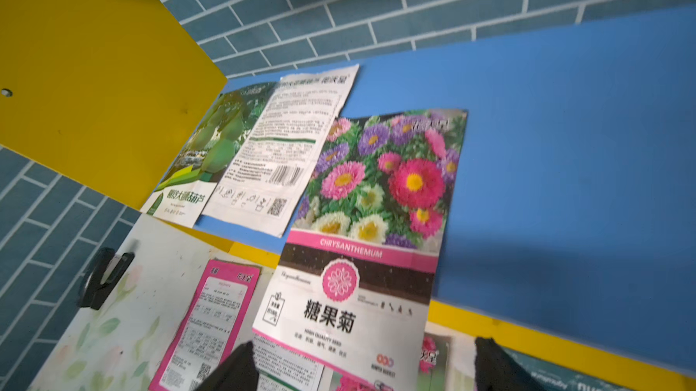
remaining fingertip advance to the chrysanthemum bag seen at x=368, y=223?
A. 9.0 centimeters
B. 16.9 centimeters
=> A. 9.0 centimeters
How much left-right adjustment before the fingers are lined up with the chrysanthemum bag?
=> Right 0.6 centimeters.
